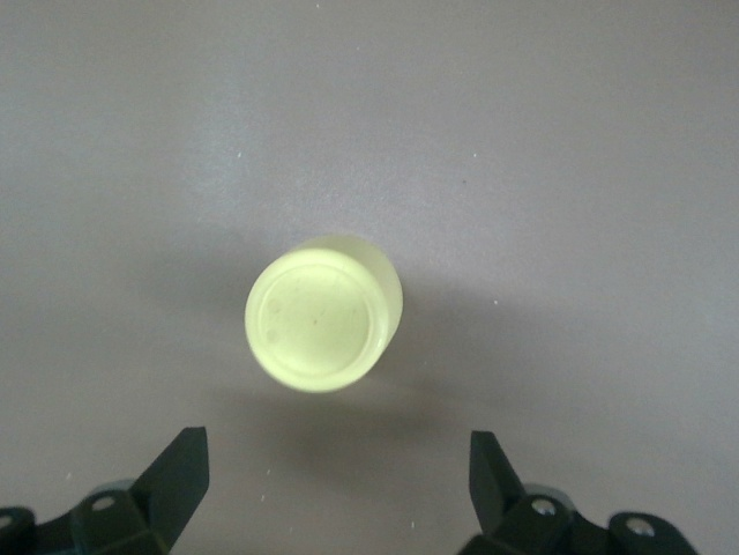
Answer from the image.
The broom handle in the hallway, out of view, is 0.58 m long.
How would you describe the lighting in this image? Dim and diffuse, with soft shadows
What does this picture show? A pale yellow-green, cup-like round object sits on a plain grey surface, with two black gripper fingers at the bottom edge of the view.
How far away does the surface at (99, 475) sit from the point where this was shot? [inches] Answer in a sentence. The surface at (99, 475) has a depth from the camera of 10.1 inches.
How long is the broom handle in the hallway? 0.58 m
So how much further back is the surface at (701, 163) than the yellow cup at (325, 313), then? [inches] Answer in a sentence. The camera's distance to the surface at (701, 163) is greater than its distance to the yellow cup at (325, 313) by 3.1 inches.
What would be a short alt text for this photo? Pale yellow-green cup below a robot gripper
